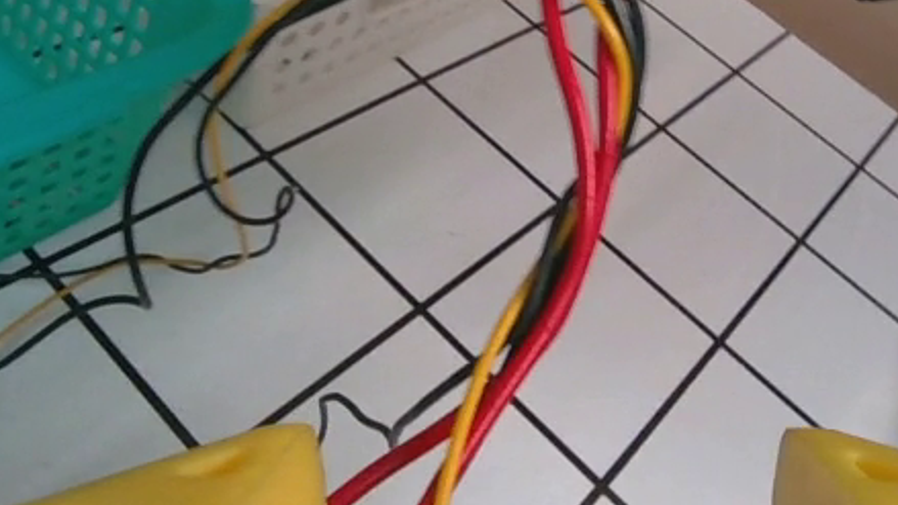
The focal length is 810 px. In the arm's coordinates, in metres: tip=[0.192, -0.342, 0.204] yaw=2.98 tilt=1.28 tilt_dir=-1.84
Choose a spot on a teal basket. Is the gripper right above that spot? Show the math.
Teal basket: pixel (52, 3)
Spot straight below the gripper: below the picture
Gap right in the picture ≈ -0.156 m
Gap up in the picture ≈ 0.229 m
Picture right, in the arm's axes = (cos(yaw), sin(yaw)) = (cos(2.98), sin(2.98)) = (-0.987, 0.161)
Picture up, in the arm's axes = (-sin(yaw), cos(yaw)) = (-0.161, -0.987)
Move = gap right × picture right + gap up × picture up = -0.156 × (-0.987, 0.161) + 0.229 × (-0.161, -0.987) = (0.117, -0.251) m
Target = tip + move = (0.192, -0.342) + (0.117, -0.251) = (0.309, -0.593) m
Length of the move = √(0.117² + (-0.251)²) = 0.277 m
Lined up (within 0.02 m)? 0.277 ≥ 0.02, so no
